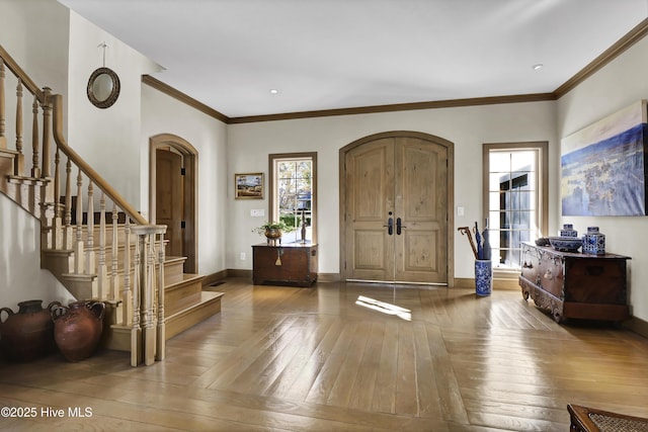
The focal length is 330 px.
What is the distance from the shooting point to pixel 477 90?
478cm

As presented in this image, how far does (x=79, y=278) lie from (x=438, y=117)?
504cm

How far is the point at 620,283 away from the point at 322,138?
4.32 metres

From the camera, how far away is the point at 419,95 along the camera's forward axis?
5.00m

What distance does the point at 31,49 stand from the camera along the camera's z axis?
10.7 ft

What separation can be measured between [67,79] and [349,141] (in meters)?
3.79

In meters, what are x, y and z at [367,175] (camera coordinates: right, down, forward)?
(0.71, -0.67, 5.55)

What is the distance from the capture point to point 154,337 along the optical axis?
8.52 ft

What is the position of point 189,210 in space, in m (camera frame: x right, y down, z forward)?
(-2.12, -0.08, 5.30)

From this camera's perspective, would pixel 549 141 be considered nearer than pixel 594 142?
No

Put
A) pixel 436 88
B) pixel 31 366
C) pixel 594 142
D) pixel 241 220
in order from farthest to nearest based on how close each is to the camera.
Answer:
pixel 241 220 > pixel 436 88 > pixel 594 142 > pixel 31 366

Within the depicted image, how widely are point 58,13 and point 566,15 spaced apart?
497 cm

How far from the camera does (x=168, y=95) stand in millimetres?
4641

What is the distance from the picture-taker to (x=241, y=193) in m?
6.09

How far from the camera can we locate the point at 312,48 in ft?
11.6

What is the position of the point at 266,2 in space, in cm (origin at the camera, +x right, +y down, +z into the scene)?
(-47, -176, 276)

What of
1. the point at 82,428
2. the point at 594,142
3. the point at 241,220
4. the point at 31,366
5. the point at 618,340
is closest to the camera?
the point at 82,428

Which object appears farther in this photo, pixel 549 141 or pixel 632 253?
pixel 549 141

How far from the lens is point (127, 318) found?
2709mm

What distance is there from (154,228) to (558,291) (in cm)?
393

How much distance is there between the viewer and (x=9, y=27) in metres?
3.09

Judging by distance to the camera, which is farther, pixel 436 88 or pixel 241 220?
pixel 241 220

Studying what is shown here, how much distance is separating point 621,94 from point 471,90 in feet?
5.60
